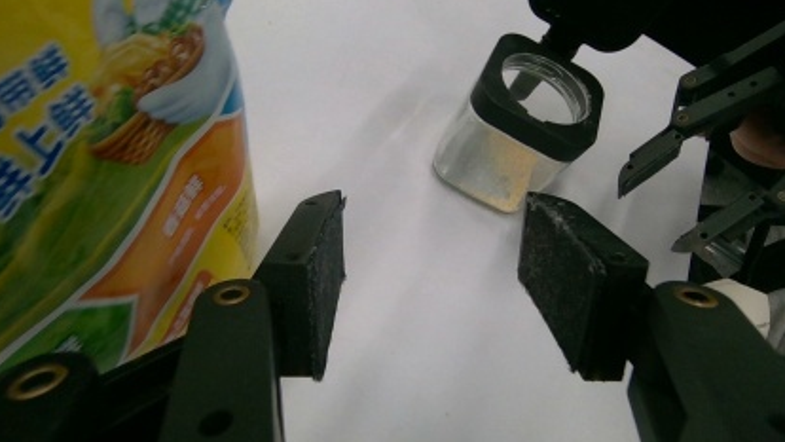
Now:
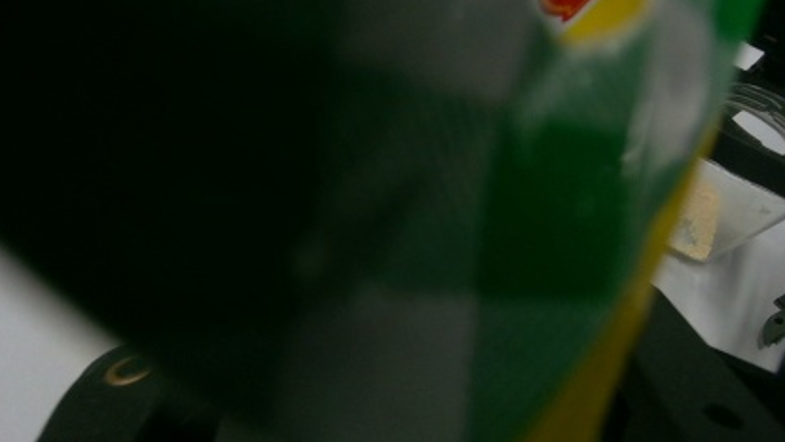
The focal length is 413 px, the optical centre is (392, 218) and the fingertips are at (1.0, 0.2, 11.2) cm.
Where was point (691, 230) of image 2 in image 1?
[506, 185]
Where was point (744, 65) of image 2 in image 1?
[536, 36]
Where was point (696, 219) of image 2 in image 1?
[512, 175]
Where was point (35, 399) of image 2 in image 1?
out of view
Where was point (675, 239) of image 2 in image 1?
[491, 195]
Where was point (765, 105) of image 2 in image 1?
[552, 73]
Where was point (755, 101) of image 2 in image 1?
[547, 70]
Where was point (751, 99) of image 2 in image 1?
[544, 69]
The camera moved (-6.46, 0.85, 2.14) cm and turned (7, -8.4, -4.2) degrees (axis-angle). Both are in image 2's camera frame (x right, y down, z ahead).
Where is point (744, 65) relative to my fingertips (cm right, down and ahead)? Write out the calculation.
In image 1: (536, 36)
Lens distortion: small
With the camera's turn undone = (536, 36) rotated by (-7, 8.4, 4.2) degrees = (611, 97)
Disparity in x = 611 - 744 = -133 px
Pixels from centre = 611 - 392 = 219 px
Depth = (focal length * move right - pixels from centre * move ahead) / disparity = (413 * (-6.46) - 219 * 2.14) / (-133) = (-2667.98 - 468.66) / (-133) = -3136.64 / (-133) = 23.6 cm
Right of the camera ~ 20.3 cm
Down from the camera ~ -8.8 cm
Offset = (right, down, depth) - fingertips = (20.3, -8.8, 23.6) - (1.0, 0.2, 11.2) = (19.3, -9.0, 12.4) cm
Is that point where the fingertips would close? no
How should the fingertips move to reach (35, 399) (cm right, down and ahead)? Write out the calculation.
In image 1: out of view, so can't triangulate
Estimated depth ~ 15.3 cm
Right of the camera ~ -13.4 cm
Down from the camera ~ 6.8 cm
Offset = (right, down, depth) - fingertips = (-13.4, 6.8, 15.3) - (1.0, 0.2, 11.2) = (-14.4, 6.6, 4.1) cm
Is that point where the fingertips would close? no
